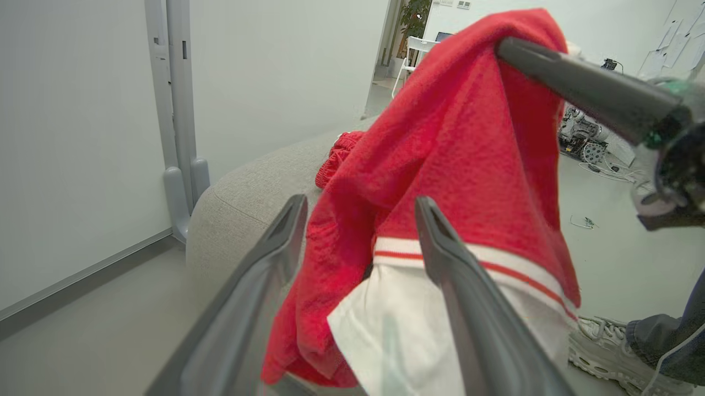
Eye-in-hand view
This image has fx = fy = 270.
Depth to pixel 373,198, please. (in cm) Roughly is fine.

17 cm

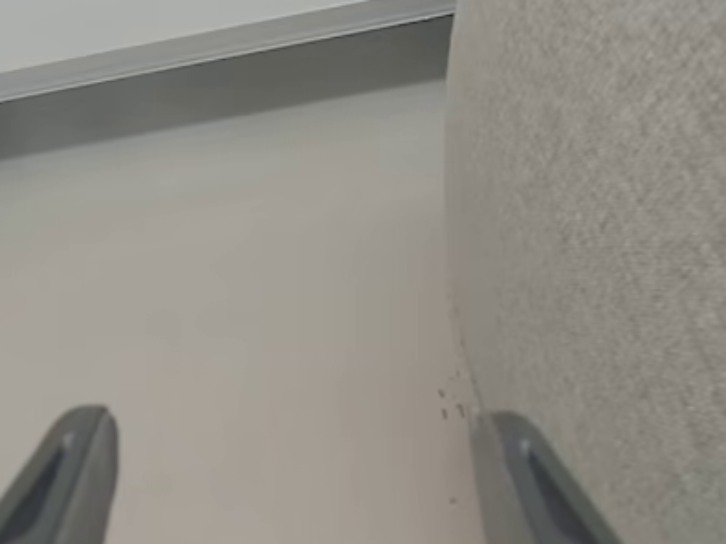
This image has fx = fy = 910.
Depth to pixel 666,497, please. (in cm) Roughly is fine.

15 cm

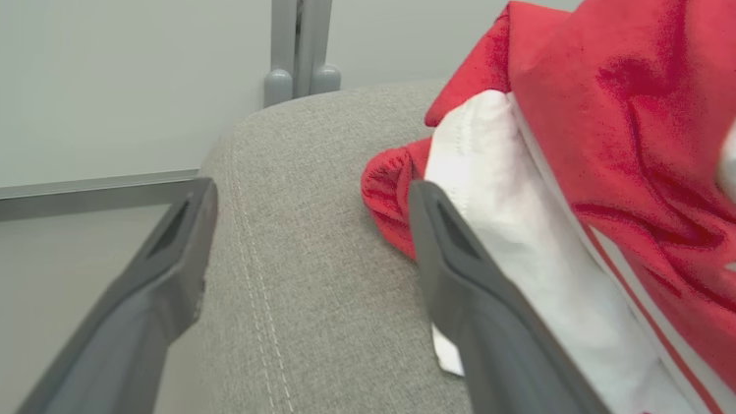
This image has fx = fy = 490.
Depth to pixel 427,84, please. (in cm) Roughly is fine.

42 cm

